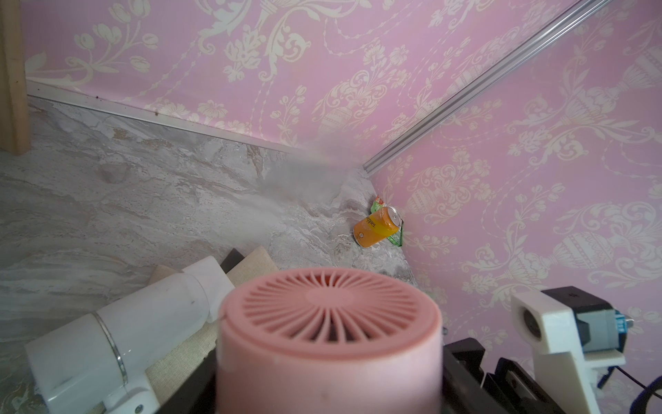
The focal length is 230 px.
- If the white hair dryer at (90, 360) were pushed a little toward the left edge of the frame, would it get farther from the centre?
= yes
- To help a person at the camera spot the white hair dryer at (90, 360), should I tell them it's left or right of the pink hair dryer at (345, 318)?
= left
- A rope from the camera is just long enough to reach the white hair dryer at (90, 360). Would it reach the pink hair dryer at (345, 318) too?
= yes
